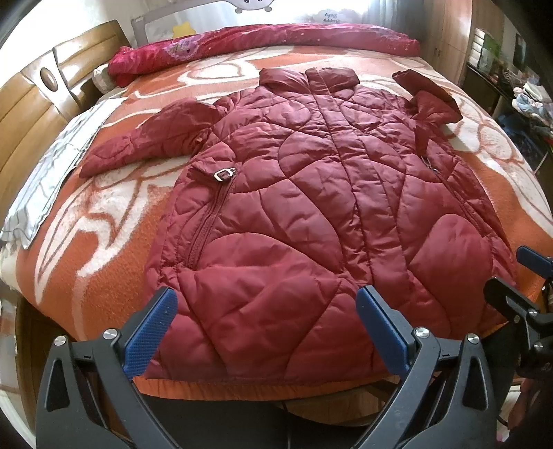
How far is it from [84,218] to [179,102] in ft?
1.030

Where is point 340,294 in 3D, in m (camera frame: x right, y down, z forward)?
(0.064, 0.059, 0.169)

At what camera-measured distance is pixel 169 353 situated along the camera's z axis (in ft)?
0.503

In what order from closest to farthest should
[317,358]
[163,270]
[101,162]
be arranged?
[317,358] < [163,270] < [101,162]

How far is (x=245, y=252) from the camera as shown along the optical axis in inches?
7.92

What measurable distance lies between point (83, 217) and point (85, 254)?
0.351ft

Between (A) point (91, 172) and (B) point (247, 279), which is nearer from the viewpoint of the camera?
(B) point (247, 279)

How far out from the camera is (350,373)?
147 millimetres

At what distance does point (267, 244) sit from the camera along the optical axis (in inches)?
8.05

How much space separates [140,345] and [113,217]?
331 millimetres

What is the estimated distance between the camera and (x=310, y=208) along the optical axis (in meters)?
0.225

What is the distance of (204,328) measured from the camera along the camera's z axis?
0.164 metres

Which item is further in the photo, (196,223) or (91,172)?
(91,172)

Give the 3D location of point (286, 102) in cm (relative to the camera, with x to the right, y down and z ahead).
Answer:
(4.0, -24.1, 36.5)

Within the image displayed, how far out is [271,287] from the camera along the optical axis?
174 millimetres

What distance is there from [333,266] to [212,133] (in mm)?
291

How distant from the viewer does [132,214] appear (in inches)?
11.86
